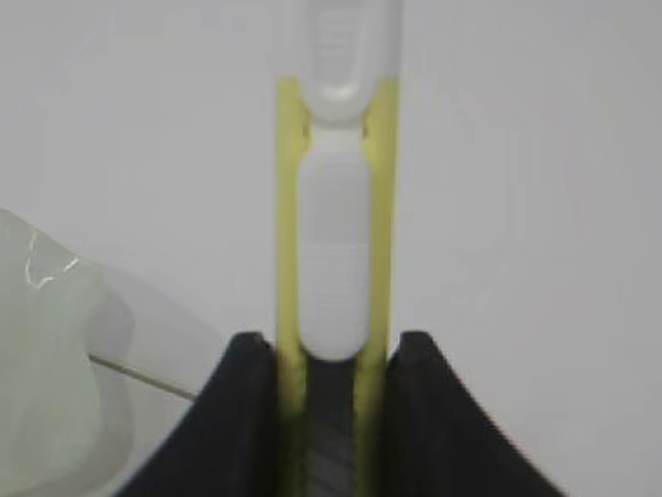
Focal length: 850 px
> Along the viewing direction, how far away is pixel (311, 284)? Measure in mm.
104
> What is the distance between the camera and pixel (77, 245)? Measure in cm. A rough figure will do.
42
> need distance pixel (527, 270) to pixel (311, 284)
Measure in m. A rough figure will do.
0.31
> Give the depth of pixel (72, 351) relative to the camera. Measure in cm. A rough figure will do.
30
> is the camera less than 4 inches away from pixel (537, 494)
yep
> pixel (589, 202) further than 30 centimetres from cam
yep
